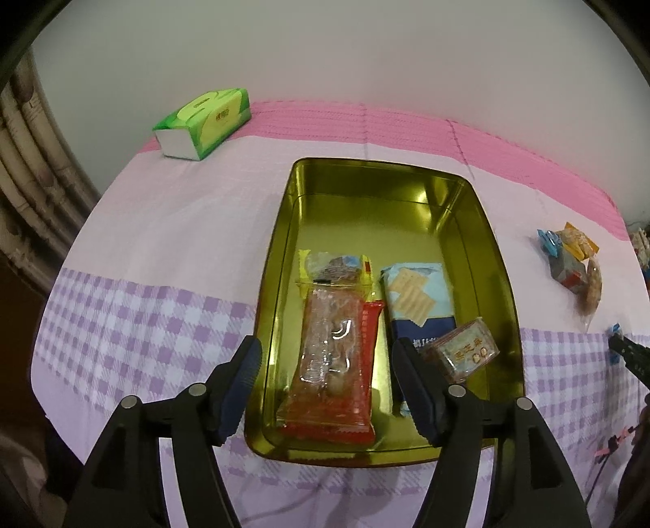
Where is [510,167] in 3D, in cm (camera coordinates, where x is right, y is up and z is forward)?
(31.5, 18.3, 31.0)

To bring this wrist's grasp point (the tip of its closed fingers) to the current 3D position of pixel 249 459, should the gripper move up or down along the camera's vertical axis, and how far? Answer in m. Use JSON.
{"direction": "down", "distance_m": 0.092}

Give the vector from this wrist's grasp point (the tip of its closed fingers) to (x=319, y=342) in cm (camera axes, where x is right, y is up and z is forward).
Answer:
(-0.3, -0.6, 1.3)

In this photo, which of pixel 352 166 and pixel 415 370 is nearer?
pixel 415 370

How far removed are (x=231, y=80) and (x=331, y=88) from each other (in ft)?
0.623

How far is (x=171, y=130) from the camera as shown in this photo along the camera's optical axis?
0.822 feet

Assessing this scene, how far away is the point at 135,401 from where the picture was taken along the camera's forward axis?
6.0cm

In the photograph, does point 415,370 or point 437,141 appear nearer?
point 415,370

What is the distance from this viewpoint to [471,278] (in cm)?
20.4

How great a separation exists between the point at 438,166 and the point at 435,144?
0.062 metres

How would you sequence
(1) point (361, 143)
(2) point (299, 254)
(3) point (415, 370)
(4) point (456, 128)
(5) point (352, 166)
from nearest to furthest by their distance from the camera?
(3) point (415, 370) < (2) point (299, 254) < (5) point (352, 166) < (1) point (361, 143) < (4) point (456, 128)

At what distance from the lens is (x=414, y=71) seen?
29.7cm

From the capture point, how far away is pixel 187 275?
0.200m

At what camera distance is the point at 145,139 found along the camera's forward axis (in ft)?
1.430

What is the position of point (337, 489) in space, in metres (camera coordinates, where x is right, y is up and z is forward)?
(0.008, -0.144, 0.122)

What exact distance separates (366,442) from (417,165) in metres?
0.304

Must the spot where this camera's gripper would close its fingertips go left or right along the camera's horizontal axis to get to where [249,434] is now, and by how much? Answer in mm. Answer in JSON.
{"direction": "left", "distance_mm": 39}

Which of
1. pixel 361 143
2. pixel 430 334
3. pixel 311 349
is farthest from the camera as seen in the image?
pixel 361 143

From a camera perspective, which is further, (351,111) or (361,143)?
(351,111)

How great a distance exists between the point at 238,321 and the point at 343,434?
11.2cm

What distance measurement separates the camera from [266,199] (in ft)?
0.805

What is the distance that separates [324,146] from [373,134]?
0.267 feet

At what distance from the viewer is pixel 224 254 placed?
211 mm

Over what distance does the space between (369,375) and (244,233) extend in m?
0.163

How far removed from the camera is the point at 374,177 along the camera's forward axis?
221 mm

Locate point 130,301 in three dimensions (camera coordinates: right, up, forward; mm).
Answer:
(-187, -26, 186)

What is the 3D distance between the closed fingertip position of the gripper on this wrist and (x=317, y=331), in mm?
17
